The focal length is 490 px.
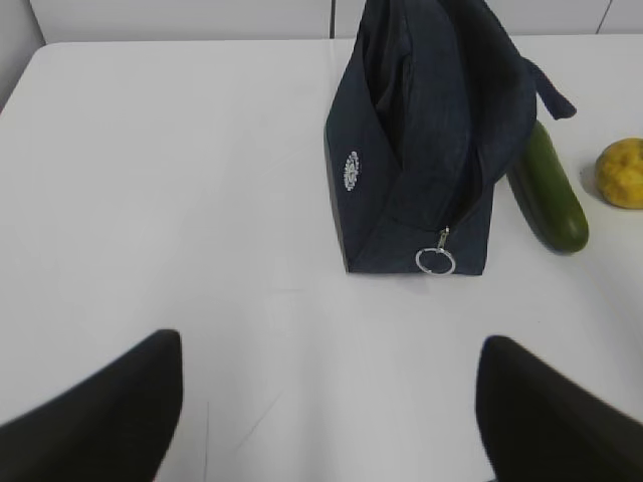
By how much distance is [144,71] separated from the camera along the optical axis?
508mm

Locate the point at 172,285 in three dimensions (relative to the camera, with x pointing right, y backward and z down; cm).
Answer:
(-10.2, -33.8, 4.2)

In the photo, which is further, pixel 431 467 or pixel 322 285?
pixel 322 285

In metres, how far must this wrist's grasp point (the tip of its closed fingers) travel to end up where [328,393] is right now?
0.182

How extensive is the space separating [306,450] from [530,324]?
0.164 meters

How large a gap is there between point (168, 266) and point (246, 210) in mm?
74

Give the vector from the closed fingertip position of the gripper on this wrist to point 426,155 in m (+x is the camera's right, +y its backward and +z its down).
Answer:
(0.054, -0.147, -0.073)

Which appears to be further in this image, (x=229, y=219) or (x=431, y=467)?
(x=229, y=219)

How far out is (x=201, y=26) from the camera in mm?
553

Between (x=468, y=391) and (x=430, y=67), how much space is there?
203mm

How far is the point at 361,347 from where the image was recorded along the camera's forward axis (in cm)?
31.0

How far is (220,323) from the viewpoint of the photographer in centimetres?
31.9

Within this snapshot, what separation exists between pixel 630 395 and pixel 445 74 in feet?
0.707

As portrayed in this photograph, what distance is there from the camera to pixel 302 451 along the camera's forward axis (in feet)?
0.883

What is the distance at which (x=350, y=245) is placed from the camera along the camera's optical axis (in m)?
0.340

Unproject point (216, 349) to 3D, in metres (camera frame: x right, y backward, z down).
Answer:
(-0.064, -0.305, 0.077)

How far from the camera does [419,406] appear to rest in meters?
0.286

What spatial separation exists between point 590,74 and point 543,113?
3.99 inches

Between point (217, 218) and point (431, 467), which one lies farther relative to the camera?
point (217, 218)

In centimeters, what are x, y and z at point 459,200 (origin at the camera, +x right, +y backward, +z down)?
(7.7, -27.7, -1.4)

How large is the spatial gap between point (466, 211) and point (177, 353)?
0.208m

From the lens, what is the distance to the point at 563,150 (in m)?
0.438

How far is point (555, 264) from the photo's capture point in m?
0.355

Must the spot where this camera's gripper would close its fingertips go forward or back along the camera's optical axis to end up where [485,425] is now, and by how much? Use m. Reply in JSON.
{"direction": "back", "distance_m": 0.023}

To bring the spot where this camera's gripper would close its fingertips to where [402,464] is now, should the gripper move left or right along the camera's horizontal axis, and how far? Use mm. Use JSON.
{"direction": "right", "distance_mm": 40}
